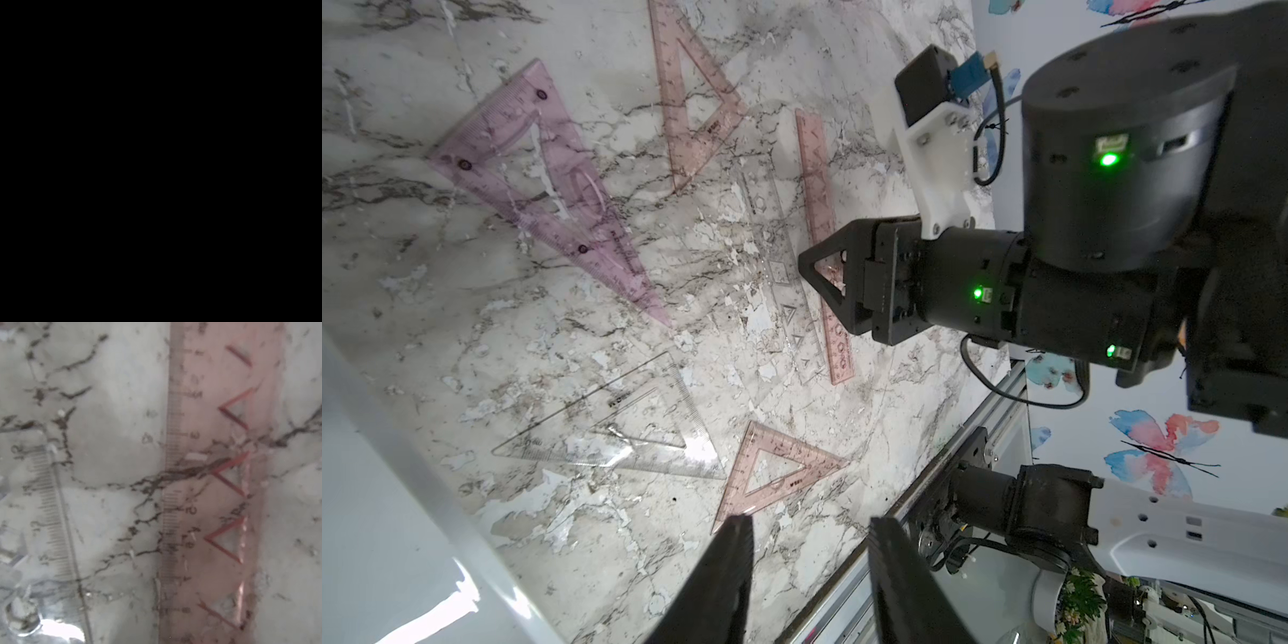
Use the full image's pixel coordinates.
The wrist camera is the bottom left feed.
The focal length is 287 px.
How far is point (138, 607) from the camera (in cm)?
9.2
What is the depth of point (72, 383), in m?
0.079
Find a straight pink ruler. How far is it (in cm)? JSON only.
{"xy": [223, 441], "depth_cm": 8.2}
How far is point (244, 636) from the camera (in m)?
0.094
